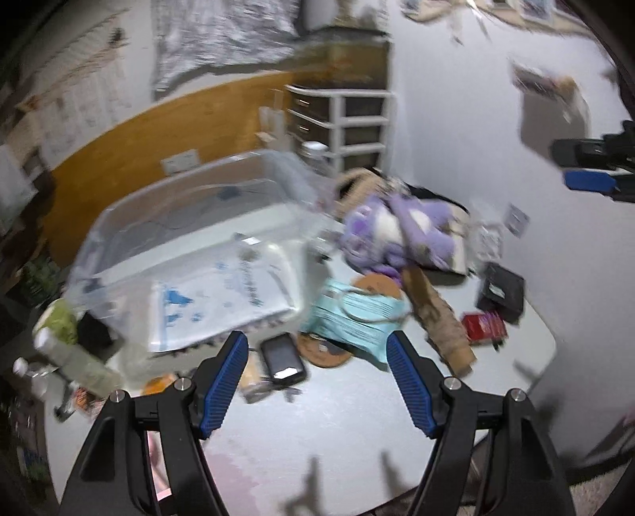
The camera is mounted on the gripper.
How far does the spot at pixel (309, 214) lie from the point of view of this shot? I need it in cm. A rough figure will do. -> 27
Would you say the spot at pixel (120, 239) or the spot at pixel (370, 442) is farther from the camera? -> spot at pixel (120, 239)
Between the spot at pixel (370, 442) and the spot at pixel (383, 84), how far is it? I need it in cm. A rough figure will do. -> 83
